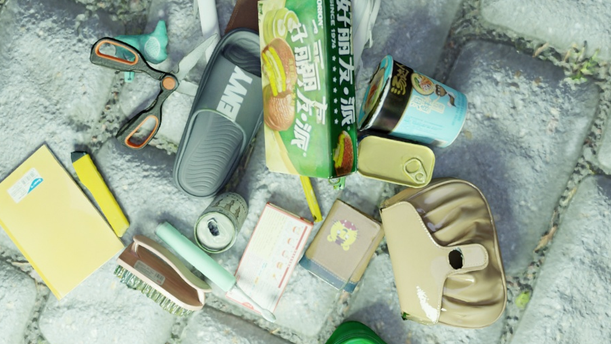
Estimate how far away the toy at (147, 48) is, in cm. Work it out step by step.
Edge pixels: (114, 38), (164, 20)
Physical size parallel to the image plane ≈ 8.0 cm
Size in pixels = √((164 − 114)² + (38 − 20)²) = 53 px
Focal length ≈ 620 px
Distance = focal length × physical size / size in pixels = 620 × 8.0 / 53 = 93.6 cm
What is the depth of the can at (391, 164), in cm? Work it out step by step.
Edge pixels: (357, 154), (433, 169)
Physical size parallel to the image plane ≈ 10.8 cm
Size in pixels = √((433 − 357)² + (169 − 154)²) = 77 px
Distance = focal length × physical size / size in pixels = 620 × 10.8 / 77 = 87.0 cm
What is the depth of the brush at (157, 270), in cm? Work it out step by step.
Edge pixels: (122, 251), (203, 305)
Physical size parallel to the image plane ≈ 14.7 cm
Size in pixels = √((203 − 122)² + (305 − 251)²) = 97 px
Distance = focal length × physical size / size in pixels = 620 × 14.7 / 97 = 94.0 cm
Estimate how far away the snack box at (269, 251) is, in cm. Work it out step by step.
Edge pixels: (292, 213), (247, 309)
Physical size parallel to the image plane ≈ 15.8 cm
Size in pixels = √((292 − 247)² + (309 − 213)²) = 106 px
Distance = focal length × physical size / size in pixels = 620 × 15.8 / 106 = 92.4 cm
